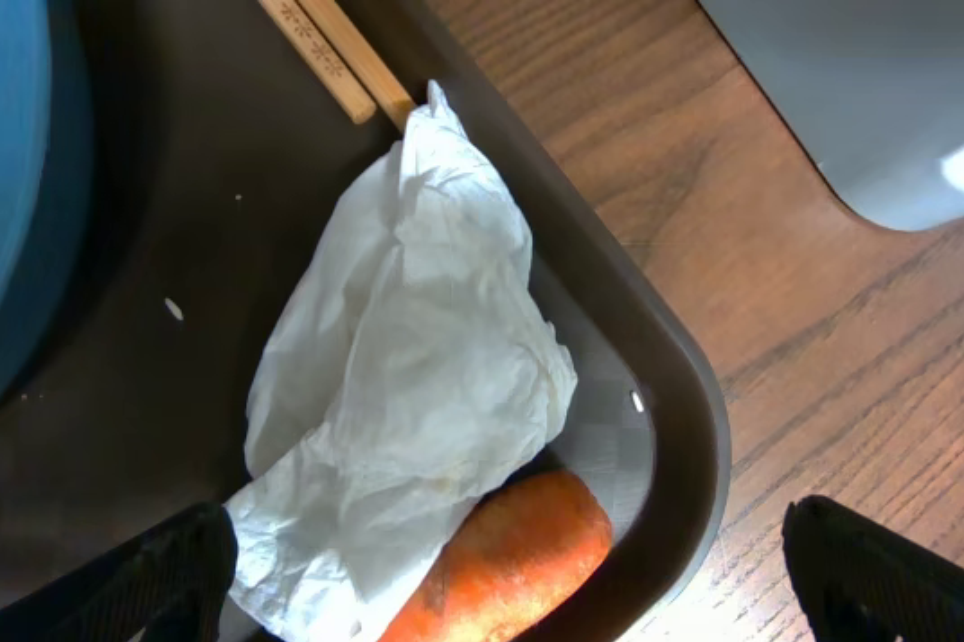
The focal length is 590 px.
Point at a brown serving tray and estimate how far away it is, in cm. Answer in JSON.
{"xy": [660, 387], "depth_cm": 15.7}
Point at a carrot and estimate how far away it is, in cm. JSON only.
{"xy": [511, 549], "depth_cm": 12.7}
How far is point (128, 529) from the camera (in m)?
0.14
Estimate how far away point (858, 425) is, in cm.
17.3
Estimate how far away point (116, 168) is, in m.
0.15
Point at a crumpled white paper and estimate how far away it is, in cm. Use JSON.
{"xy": [400, 378], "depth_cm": 12.5}
